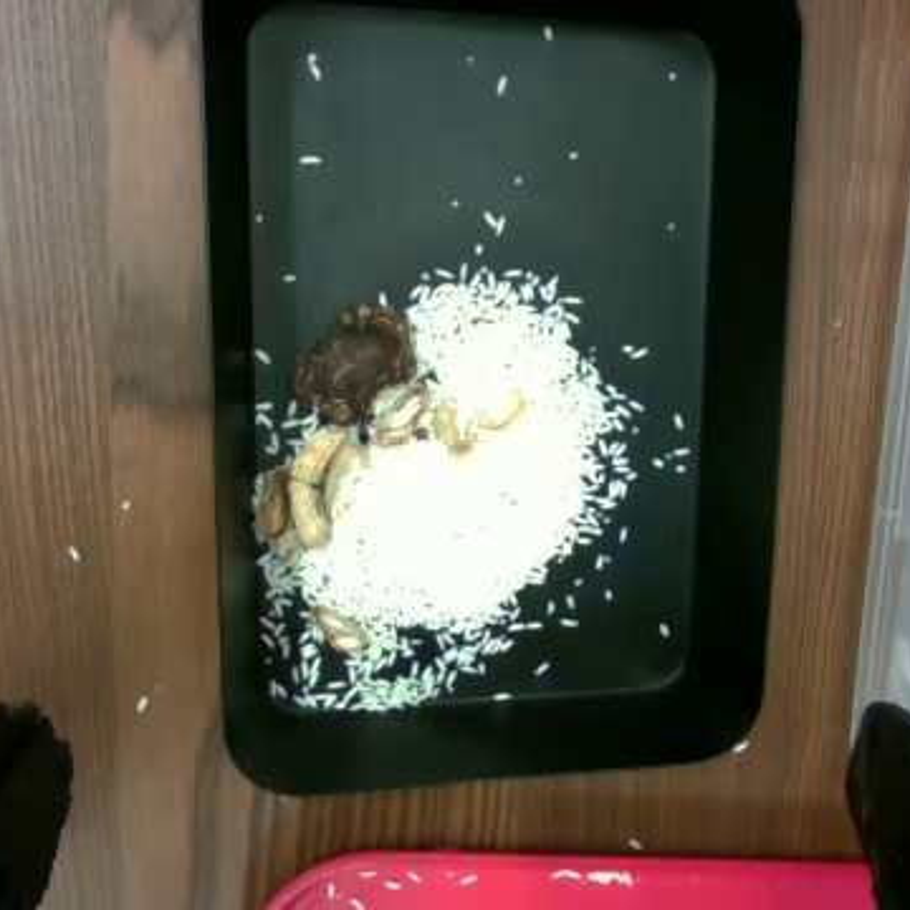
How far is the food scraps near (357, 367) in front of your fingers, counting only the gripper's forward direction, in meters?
0.191

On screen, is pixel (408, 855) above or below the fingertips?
below

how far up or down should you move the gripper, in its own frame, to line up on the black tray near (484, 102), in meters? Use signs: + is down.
-0.058

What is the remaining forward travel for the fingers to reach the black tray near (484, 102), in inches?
9.5

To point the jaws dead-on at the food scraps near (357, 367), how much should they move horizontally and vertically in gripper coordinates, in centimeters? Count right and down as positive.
[-3.4, 2.2]

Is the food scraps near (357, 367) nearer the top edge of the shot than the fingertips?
yes

